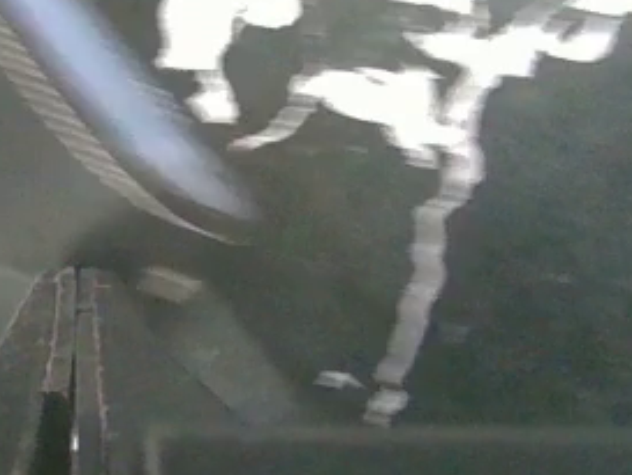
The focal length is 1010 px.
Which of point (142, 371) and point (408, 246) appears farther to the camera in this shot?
point (408, 246)

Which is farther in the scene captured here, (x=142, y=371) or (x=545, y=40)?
(x=545, y=40)

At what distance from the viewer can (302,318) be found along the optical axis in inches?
6.27

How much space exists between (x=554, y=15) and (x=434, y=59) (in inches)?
0.64

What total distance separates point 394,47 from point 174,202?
0.121 ft

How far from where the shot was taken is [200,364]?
16.6 cm

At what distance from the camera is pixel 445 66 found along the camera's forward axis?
138 millimetres

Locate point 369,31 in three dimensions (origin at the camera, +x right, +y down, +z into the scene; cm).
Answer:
(0.7, -2.9, 14.2)

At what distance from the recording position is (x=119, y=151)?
0.141 metres

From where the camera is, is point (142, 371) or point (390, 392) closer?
point (142, 371)

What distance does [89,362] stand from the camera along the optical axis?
10.1cm

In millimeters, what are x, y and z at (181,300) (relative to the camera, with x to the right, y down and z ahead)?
(-21, 10, 157)

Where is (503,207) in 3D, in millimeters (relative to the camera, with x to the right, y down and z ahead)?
(24, -4, 139)

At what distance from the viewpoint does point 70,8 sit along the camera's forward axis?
0.520ft

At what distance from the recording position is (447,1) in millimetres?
136

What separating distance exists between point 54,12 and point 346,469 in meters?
0.134

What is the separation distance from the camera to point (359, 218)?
15.0 cm

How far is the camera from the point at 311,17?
0.146 metres

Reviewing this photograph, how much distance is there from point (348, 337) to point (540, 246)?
0.033m

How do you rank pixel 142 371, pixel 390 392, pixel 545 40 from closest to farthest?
pixel 142 371 < pixel 545 40 < pixel 390 392

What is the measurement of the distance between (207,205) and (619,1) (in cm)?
5.7

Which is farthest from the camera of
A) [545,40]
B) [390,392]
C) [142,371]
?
[390,392]

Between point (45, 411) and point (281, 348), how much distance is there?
3.04 inches
